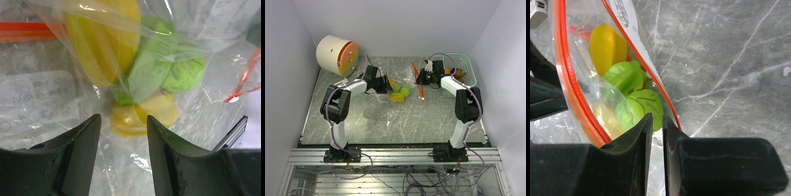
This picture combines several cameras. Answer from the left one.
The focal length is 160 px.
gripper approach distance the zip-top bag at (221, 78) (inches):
8.4
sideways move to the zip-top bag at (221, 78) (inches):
8.8 right
